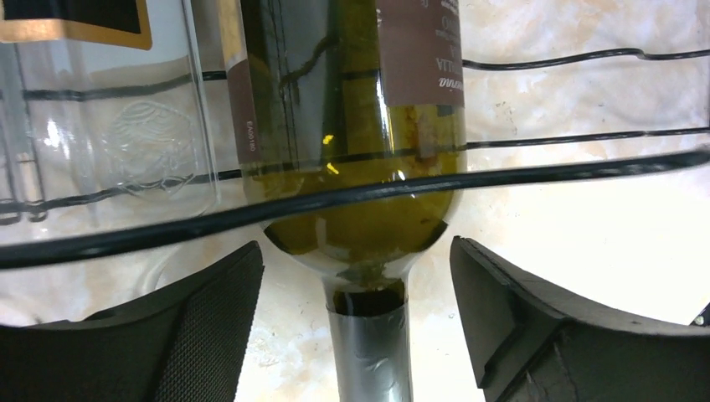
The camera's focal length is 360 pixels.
Q: If you want to line up with the brown label at pixel (x=420, y=28), is it a left or a right move?
A: With respect to the fingers, the brown label at pixel (x=420, y=28) is located on the right.
Q: Give the along-axis distance from the fingertip plane to the brown label at pixel (x=420, y=28).
A: The approach-axis offset between the TCP and the brown label at pixel (x=420, y=28) is 9 mm.
Q: fingertips—the bottle at pixel (x=346, y=71) distance?
A: The bottle at pixel (x=346, y=71) sits 79 mm from the gripper's fingertips.
